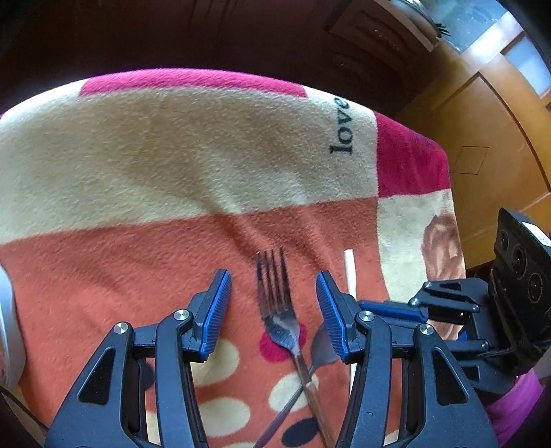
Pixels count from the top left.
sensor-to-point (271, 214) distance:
6 inches
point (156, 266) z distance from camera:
4 inches
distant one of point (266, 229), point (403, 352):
point (266, 229)
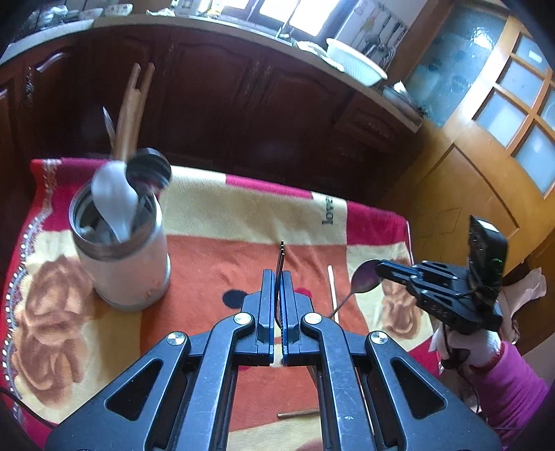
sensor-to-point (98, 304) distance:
7 inches
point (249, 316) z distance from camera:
3 inches
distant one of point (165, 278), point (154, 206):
point (165, 278)
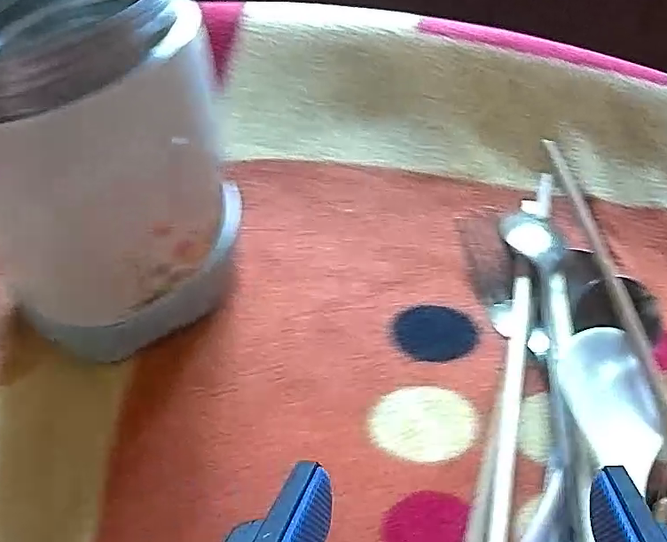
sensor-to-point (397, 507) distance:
7 inches
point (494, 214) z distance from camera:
10 inches
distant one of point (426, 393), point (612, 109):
point (612, 109)
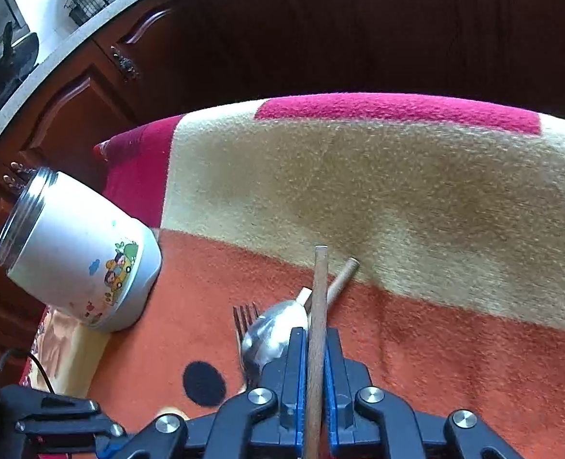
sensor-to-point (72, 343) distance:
10 inches
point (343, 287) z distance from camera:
6 inches
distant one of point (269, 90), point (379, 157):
point (269, 90)
